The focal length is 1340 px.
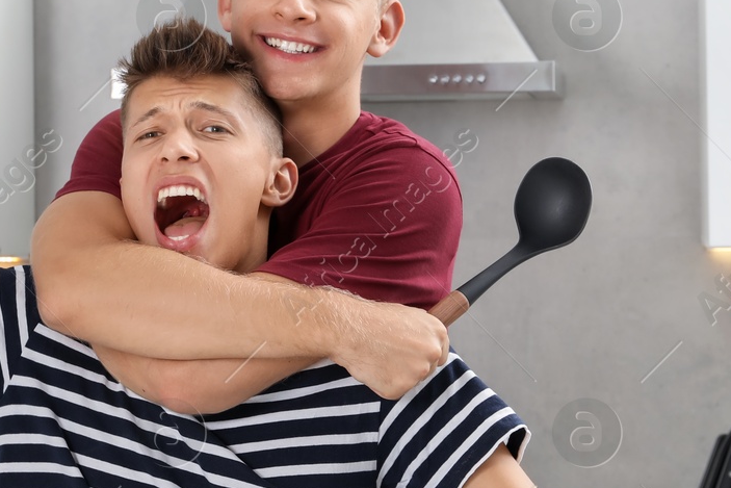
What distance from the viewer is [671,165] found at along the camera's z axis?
2.32 m

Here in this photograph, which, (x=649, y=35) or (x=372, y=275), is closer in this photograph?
(x=372, y=275)

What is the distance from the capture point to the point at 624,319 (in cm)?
233

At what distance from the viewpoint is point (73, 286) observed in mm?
891

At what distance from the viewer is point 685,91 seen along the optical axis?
232 centimetres

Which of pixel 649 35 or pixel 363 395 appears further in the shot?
pixel 649 35

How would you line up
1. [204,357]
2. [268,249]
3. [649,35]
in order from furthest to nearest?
[649,35]
[268,249]
[204,357]

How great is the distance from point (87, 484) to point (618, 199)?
1.58 metres

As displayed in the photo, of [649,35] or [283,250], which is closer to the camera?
[283,250]

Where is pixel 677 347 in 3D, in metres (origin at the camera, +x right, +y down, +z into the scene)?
(0.54, 0.18, 2.32)

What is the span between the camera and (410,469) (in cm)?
87

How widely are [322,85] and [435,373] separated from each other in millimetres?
269

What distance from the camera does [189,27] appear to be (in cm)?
100

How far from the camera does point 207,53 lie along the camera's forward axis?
39.2 inches

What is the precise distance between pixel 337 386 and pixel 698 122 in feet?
5.10

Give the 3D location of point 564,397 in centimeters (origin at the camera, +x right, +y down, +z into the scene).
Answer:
(34, 27, 233)

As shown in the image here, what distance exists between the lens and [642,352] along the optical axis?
91.7 inches

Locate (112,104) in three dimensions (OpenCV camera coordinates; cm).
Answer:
(-46, -25, 244)

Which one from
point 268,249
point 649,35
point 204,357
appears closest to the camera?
point 204,357

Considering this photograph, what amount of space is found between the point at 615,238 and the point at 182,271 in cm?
155

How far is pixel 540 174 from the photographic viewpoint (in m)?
1.70

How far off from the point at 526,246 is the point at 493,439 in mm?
812

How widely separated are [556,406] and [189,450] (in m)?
1.51
